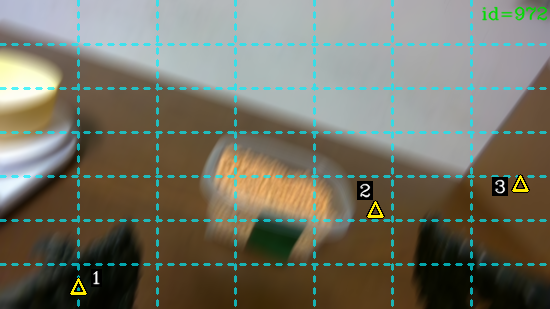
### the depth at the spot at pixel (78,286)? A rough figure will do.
Approximately 69 millimetres

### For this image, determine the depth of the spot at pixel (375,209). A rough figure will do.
Approximately 431 millimetres

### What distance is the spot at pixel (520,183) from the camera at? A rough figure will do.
Approximately 574 millimetres

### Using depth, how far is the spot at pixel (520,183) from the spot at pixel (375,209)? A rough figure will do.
Approximately 384 millimetres

